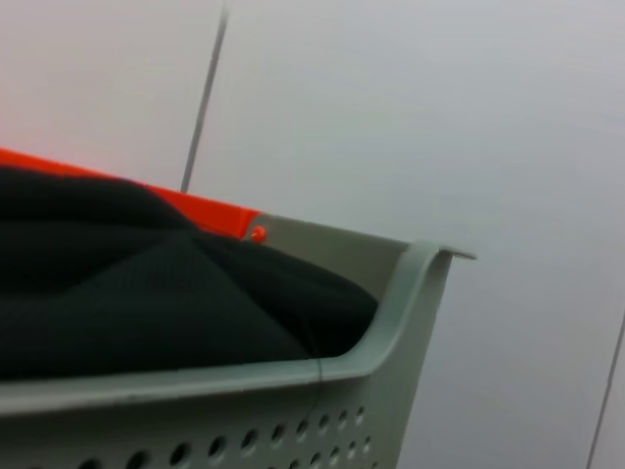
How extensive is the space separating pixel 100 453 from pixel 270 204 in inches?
11.81

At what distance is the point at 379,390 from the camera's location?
0.594 ft

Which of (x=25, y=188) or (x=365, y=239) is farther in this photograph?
(x=365, y=239)

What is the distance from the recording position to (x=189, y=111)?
37.5 centimetres

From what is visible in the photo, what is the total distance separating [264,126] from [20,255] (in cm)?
29.2

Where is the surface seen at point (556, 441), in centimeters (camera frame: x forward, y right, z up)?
(49.4, 19.1, -16.2)

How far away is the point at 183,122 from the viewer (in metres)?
0.374

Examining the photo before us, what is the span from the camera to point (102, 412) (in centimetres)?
9.9

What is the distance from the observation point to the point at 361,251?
25.7cm

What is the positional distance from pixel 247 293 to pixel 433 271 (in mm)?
75

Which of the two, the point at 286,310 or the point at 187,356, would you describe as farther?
the point at 286,310

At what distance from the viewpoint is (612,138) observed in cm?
49.2

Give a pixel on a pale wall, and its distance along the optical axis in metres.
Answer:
(441, 114), 0.435 metres

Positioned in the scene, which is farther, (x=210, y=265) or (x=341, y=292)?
(x=341, y=292)

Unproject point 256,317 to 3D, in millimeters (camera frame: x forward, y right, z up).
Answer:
(129, -12, -17)

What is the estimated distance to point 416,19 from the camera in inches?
16.67

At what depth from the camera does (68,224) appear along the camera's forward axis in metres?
0.121

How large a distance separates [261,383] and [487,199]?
36.4cm
